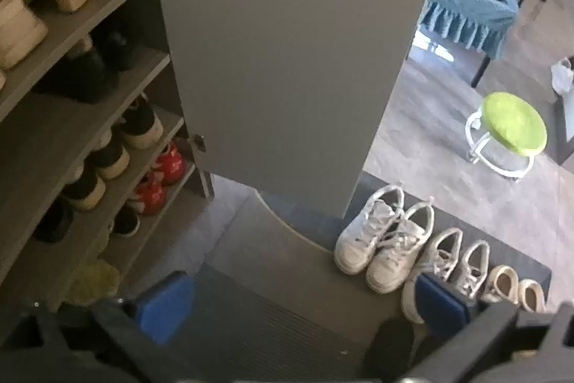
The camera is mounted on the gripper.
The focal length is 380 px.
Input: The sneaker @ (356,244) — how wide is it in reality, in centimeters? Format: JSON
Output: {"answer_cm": 9.4}
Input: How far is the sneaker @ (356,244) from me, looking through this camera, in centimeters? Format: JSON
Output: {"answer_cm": 100.9}
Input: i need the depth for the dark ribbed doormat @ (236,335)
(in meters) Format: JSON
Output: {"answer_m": 0.892}
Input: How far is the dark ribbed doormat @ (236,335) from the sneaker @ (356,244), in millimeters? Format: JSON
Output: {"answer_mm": 393}
